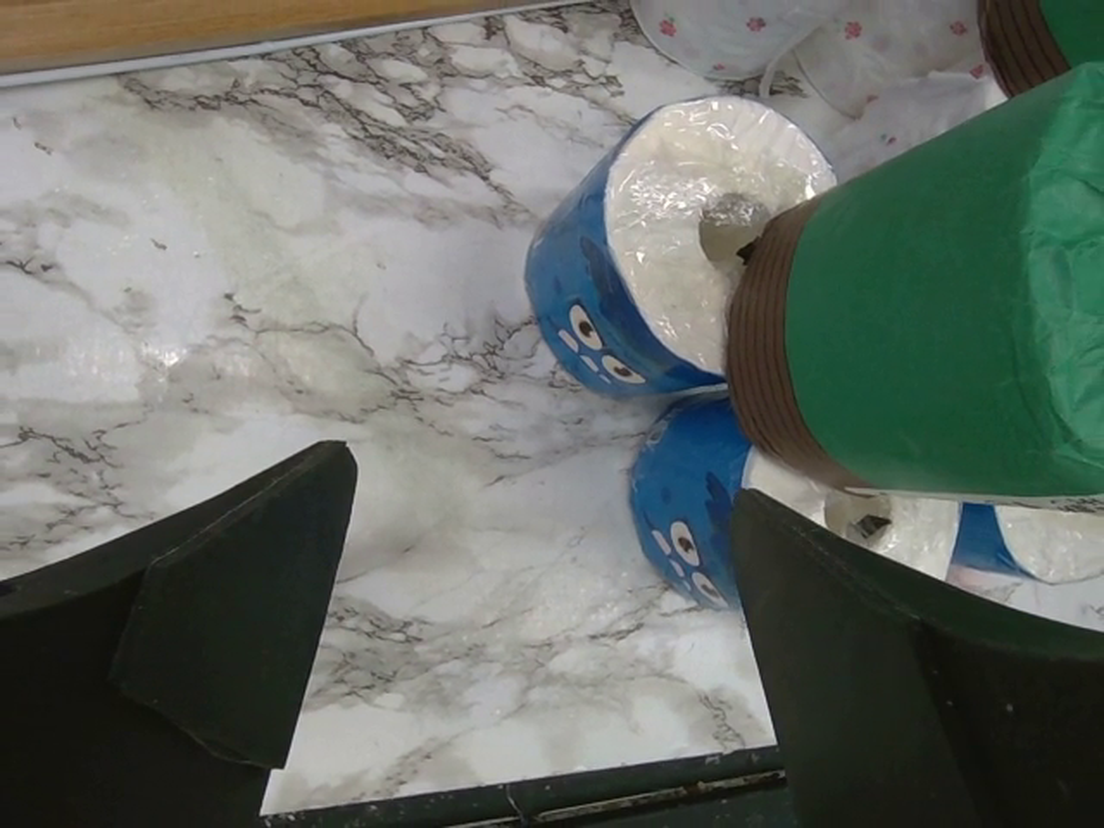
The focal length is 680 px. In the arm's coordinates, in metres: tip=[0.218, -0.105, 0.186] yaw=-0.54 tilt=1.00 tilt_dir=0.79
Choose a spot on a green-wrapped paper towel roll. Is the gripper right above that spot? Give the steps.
Green-wrapped paper towel roll: at (918, 318)
Where the gripper would land: (411, 493)
Error right in the image ~ 0.102 m
Error up in the image ~ 0.047 m
Image right, in the arm's axes = (cos(yaw), sin(yaw)) = (cos(-0.54), sin(-0.54)) = (0.858, -0.514)
Image up, in the arm's axes = (-sin(yaw), cos(yaw)) = (0.514, 0.858)
Move = error right * image right + error up * image up = 0.102 * (0.858, -0.514) + 0.047 * (0.514, 0.858) = (0.112, -0.012) m
Goal = tip + move = (0.218, -0.105) + (0.112, -0.012) = (0.330, -0.117) m
Length of the move = sqrt(0.112**2 + (-0.012)**2) = 0.113 m
Lined up (within 0.02 m)? 0.113 >= 0.02, so no
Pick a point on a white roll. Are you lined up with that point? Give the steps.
White roll: at (711, 164)
Where the gripper would land: (411, 493)
Error right in the image ~ 0.093 m
Error up in the image ~ 0.123 m
Image right, in the arm's axes = (cos(yaw), sin(yaw)) = (cos(-0.54), sin(-0.54)) = (0.858, -0.514)
Image up, in the arm's axes = (-sin(yaw), cos(yaw)) = (0.514, 0.858)
Move = error right * image right + error up * image up = 0.093 * (0.858, -0.514) + 0.123 * (0.514, 0.858) = (0.143, 0.058) m
Goal = tip + move = (0.218, -0.105) + (0.143, 0.058) = (0.361, -0.047) m
Length of the move = sqrt(0.143**2 + 0.058**2) = 0.154 m
Lined up (within 0.02 m)? 0.154 >= 0.02, so no
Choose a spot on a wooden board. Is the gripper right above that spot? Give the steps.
Wooden board: at (43, 33)
Where the gripper would land: (411, 493)
Error right in the image ~ -0.146 m
Error up in the image ~ 0.177 m
Image right, in the arm's axes = (cos(yaw), sin(yaw)) = (cos(-0.54), sin(-0.54)) = (0.858, -0.514)
Image up, in the arm's axes = (-sin(yaw), cos(yaw)) = (0.514, 0.858)
Move = error right * image right + error up * image up = -0.146 * (0.858, -0.514) + 0.177 * (0.514, 0.858) = (-0.034, 0.227) m
Goal = tip + move = (0.218, -0.105) + (-0.034, 0.227) = (0.184, 0.122) m
Length of the move = sqrt((-0.034)**2 + 0.227**2) = 0.230 m
Lined up (within 0.02 m)? 0.230 >= 0.02, so no
